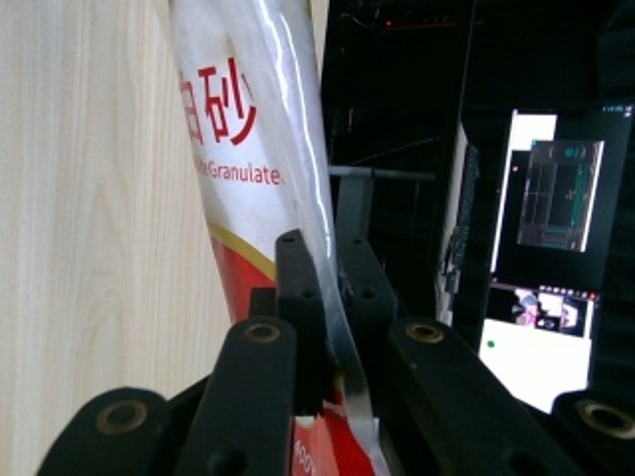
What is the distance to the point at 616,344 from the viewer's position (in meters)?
1.659

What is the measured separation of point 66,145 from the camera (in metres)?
0.247

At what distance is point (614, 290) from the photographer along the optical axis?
1648 millimetres

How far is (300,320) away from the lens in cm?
8.0

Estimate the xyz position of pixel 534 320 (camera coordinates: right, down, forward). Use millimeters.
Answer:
(724, 277, 1509)

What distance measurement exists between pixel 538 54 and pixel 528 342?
0.973 metres

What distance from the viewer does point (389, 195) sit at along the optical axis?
1.861 meters

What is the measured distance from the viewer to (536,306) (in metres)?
1.506

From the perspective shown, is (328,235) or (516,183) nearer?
(328,235)

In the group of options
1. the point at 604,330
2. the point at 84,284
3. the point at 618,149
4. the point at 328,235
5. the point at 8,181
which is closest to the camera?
the point at 328,235

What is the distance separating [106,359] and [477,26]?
1744 millimetres

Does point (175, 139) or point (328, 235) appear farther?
point (175, 139)

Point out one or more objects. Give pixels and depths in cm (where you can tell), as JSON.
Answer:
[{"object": "lit monitor", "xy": [546, 298], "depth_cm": 149.5}, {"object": "bag", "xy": [245, 127]}]

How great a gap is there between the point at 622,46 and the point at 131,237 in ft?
5.990

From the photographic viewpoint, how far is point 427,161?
5.993ft

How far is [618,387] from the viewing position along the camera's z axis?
5.454 ft

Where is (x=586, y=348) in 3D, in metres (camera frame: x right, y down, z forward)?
(0.869, 0.359, 1.474)

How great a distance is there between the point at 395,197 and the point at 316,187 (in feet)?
5.929
